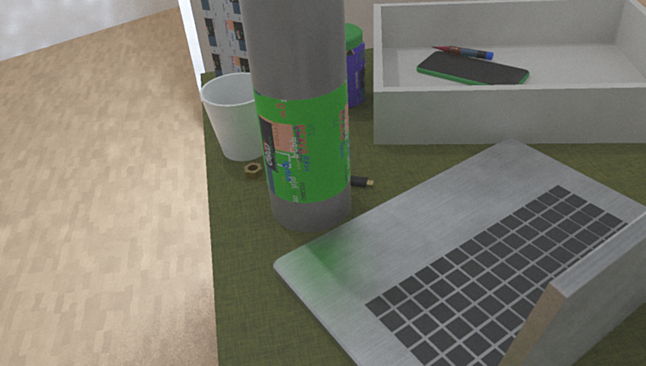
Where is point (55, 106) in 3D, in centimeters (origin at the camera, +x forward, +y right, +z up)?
(242.1, -124.2, 35.6)

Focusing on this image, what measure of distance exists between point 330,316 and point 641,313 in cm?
26.2

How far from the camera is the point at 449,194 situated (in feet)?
1.83

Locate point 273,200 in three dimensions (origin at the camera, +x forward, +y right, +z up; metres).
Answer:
(0.544, -0.052, -0.019)

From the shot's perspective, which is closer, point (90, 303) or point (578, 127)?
point (578, 127)

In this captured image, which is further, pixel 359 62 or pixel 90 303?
pixel 90 303

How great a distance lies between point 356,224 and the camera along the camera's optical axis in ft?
1.74

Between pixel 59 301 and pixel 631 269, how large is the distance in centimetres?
155.3

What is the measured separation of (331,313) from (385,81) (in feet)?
1.46

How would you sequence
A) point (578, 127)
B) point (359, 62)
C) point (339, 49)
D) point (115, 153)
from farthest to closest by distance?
point (115, 153)
point (359, 62)
point (578, 127)
point (339, 49)

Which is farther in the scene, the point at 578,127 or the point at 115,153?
the point at 115,153

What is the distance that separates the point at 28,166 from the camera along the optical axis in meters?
2.04

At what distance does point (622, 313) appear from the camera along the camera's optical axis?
1.243 ft

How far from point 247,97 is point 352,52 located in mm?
150

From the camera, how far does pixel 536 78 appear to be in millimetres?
768

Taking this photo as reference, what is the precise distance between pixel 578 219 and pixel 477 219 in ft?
0.32

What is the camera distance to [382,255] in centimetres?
49.2

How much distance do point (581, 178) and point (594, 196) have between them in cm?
3.0

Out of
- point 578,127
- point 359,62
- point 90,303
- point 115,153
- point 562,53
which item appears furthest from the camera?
point 115,153

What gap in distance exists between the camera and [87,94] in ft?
8.18

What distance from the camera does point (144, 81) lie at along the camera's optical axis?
256.9cm

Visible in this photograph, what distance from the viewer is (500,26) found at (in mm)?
847

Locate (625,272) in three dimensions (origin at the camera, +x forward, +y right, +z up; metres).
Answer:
(0.246, 0.143, -0.042)
